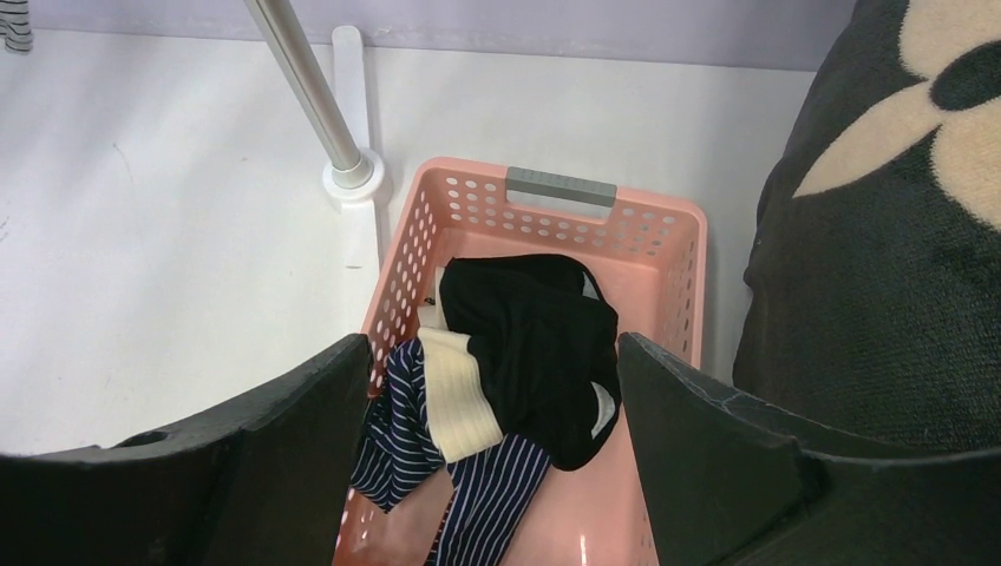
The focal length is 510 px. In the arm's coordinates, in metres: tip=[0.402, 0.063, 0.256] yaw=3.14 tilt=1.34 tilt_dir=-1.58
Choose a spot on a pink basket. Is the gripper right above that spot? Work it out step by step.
Pink basket: at (641, 248)
Spot straight below the gripper: (496, 434)
Offset right in the image ≈ 0.114 m
Offset up in the image ≈ 0.152 m
Image right, in the arm's axes = (cos(yaw), sin(yaw)) = (cos(3.14), sin(3.14)) = (-1.000, 0.002)
Image up, in the arm's axes = (-sin(yaw), cos(yaw)) = (-0.002, -1.000)
Move = offset right · image right + offset up · image up = 0.114 · (-1.000, 0.002) + 0.152 · (-0.002, -1.000) = (-0.114, -0.152) m
New position = tip + move = (0.402, 0.063) + (-0.114, -0.152) = (0.288, -0.089) m
Length of the move = √((-0.114)² + (-0.152)²) = 0.190 m
Lined up (within 0.02 m)? 0.190 ≥ 0.02, so no
